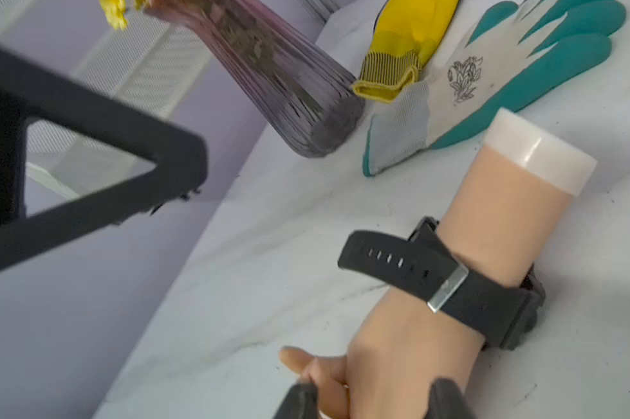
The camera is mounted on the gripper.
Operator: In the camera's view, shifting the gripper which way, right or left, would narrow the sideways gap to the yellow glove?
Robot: right
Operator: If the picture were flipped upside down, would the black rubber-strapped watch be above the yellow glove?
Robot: yes
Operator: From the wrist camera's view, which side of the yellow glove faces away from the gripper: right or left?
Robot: right
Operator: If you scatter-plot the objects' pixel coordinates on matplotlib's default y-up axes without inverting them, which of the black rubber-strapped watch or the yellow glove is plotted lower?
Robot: the yellow glove
